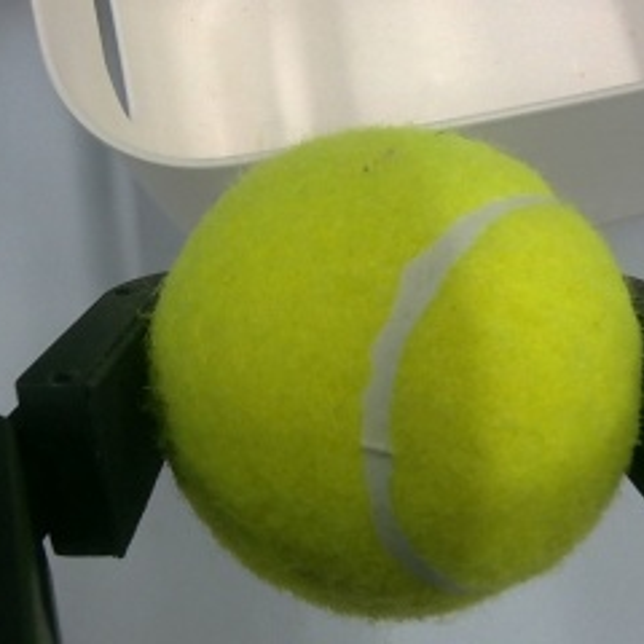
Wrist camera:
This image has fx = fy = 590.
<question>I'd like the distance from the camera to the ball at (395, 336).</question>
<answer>~60 millimetres</answer>
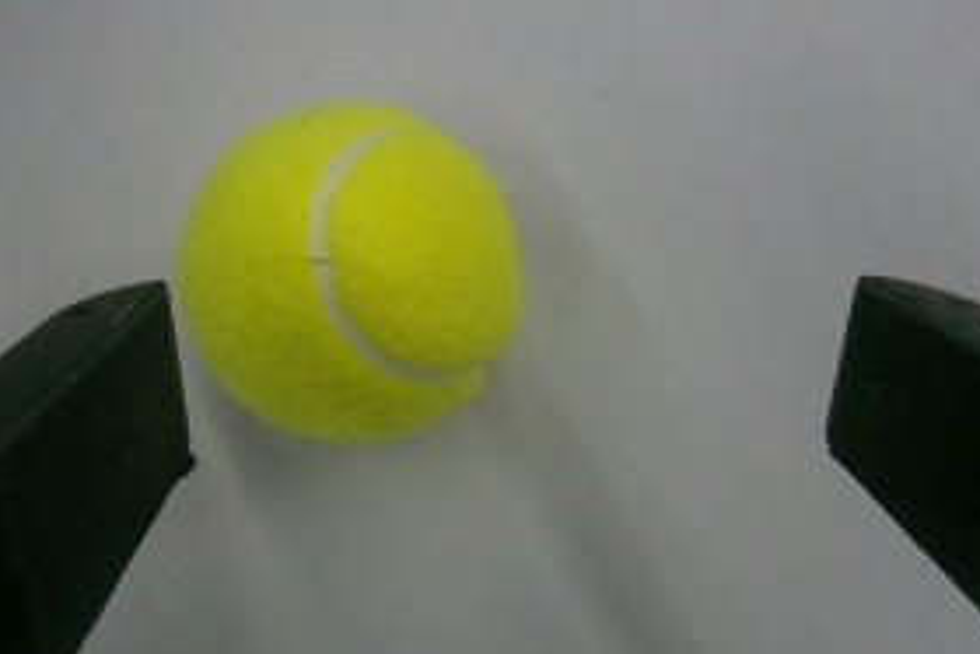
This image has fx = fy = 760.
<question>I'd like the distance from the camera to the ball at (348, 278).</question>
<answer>~125 millimetres</answer>
